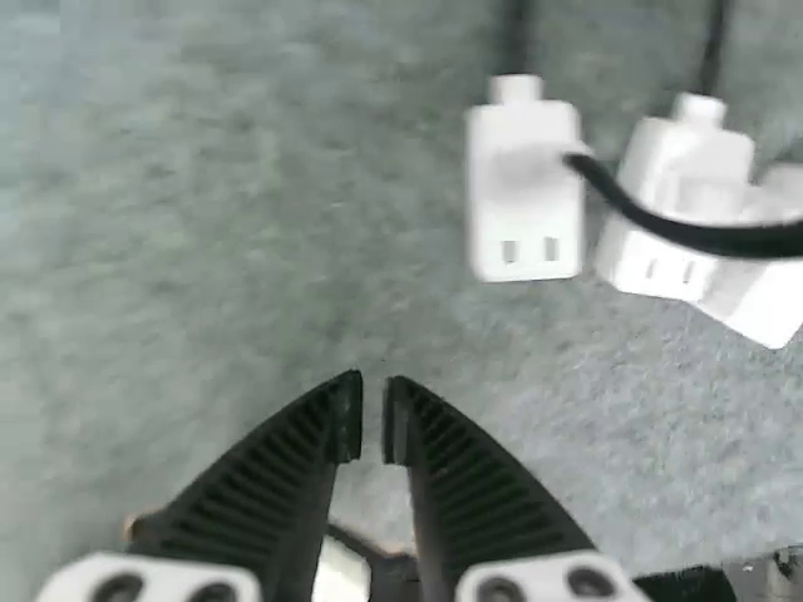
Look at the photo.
(1) Give your best guess for how wide the white plug @ (525, 197) is.
Solution: 3.1 cm
(2) Say the depth of the white plug @ (525, 197).
Solution: 15.8 cm
(3) Give an estimate of the overall length of the white plug @ (525, 197).
Solution: 5.7 cm
